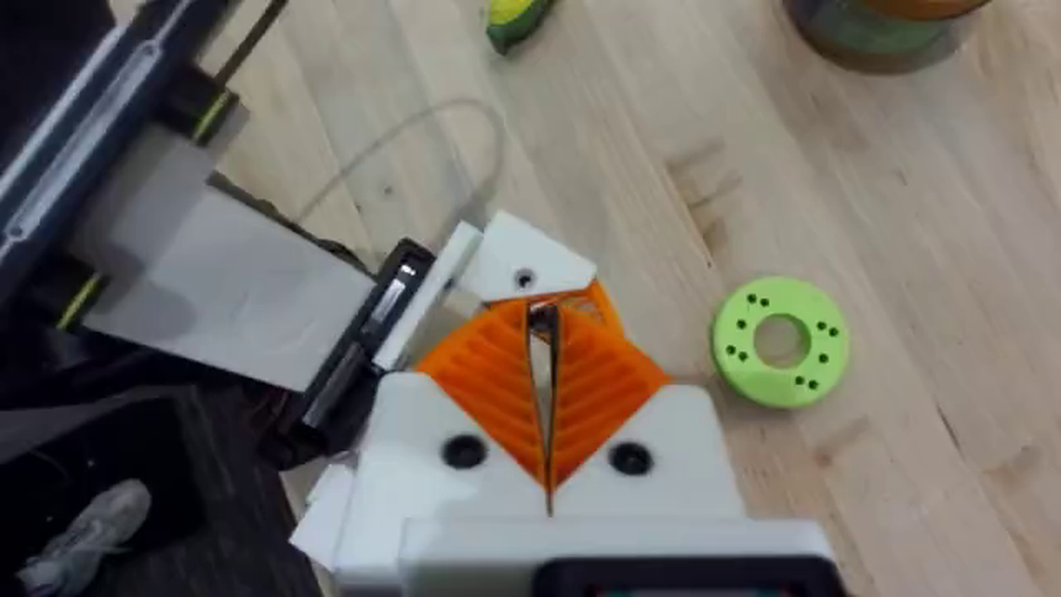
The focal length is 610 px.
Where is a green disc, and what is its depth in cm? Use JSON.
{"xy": [793, 387], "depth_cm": 40.6}
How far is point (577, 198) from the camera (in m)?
0.455
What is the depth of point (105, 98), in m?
0.160
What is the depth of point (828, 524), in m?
0.412
